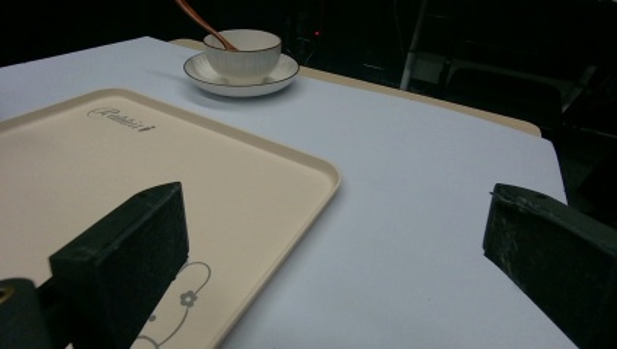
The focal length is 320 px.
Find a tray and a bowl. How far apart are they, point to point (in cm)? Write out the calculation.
Tray: at (112, 143), depth ≈ 35.7 cm
Bowl: at (243, 66), depth ≈ 44.4 cm
Offset in the image plane ≈ 17.6 cm
Depth offset = 44.4 − 35.7 = 8.7 cm
Straight-line distance = √(offset in the image plane² + depth offset²) = √(17.6² + 8.7²) = 19.6 cm
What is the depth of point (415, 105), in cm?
49.2
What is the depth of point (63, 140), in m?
0.36
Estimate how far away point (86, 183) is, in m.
0.30
